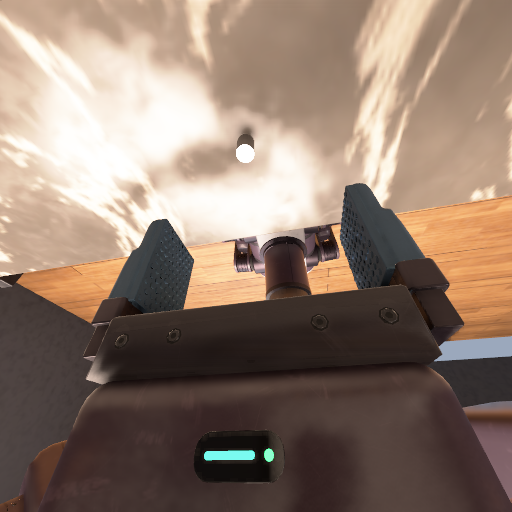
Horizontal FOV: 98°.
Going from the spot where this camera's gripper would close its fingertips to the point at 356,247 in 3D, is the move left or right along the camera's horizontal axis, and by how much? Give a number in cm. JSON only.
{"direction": "right", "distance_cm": 4.6}

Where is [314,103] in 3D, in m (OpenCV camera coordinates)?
(0.048, -0.126, 0.183)

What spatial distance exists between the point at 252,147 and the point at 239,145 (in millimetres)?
11

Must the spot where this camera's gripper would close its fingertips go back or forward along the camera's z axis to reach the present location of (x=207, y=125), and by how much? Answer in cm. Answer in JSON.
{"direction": "forward", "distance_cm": 6.5}

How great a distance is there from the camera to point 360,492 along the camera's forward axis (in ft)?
0.129

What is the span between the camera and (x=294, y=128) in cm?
19.8

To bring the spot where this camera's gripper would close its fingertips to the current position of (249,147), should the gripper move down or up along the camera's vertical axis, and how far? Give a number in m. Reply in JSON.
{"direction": "up", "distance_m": 0.076}

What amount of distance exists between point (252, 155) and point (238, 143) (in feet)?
0.053

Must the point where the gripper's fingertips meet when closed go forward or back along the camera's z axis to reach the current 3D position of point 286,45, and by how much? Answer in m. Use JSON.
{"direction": "forward", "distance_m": 0.026}

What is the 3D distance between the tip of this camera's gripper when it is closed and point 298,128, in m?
0.124

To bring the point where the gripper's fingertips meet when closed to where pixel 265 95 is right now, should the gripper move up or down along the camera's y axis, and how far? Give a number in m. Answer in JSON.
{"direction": "up", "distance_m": 0.113}

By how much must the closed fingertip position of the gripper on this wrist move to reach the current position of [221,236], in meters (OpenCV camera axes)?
(-0.047, -0.010, 0.167)

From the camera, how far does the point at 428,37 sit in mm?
155

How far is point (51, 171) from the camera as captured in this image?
0.740 feet

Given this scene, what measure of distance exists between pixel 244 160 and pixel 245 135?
0.076ft

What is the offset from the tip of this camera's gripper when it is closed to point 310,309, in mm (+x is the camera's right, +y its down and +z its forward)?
(15, 31, -67)

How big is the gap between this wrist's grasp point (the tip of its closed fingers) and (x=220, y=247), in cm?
166.8

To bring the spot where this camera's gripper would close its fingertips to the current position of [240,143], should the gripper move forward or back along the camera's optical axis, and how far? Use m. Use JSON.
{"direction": "forward", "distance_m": 0.060}

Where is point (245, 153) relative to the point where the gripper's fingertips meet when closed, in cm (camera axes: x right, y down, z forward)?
(-1.0, -7.2, 6.2)

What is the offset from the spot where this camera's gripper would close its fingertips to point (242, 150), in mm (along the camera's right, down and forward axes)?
(-13, -74, 60)
